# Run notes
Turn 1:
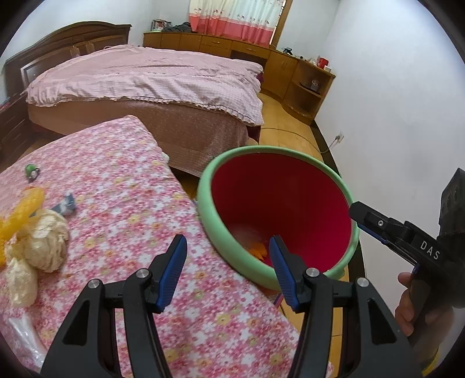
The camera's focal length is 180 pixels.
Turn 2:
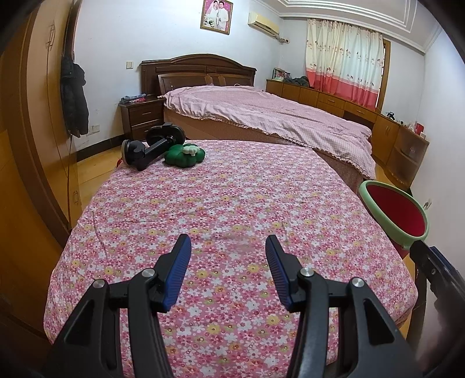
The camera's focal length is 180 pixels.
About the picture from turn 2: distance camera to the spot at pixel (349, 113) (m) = 2.363
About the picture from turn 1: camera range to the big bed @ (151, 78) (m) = 0.662
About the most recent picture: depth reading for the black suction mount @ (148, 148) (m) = 0.368
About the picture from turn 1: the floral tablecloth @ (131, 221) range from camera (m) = 0.174
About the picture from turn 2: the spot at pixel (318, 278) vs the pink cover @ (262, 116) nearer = spot at pixel (318, 278)
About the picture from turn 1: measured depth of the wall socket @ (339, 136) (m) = 1.383
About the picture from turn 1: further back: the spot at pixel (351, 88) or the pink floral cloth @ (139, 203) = spot at pixel (351, 88)
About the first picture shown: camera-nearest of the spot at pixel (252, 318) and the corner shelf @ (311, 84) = spot at pixel (252, 318)
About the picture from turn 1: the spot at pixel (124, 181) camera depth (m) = 0.207
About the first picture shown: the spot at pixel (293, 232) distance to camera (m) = 0.390
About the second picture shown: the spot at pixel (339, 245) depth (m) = 0.234
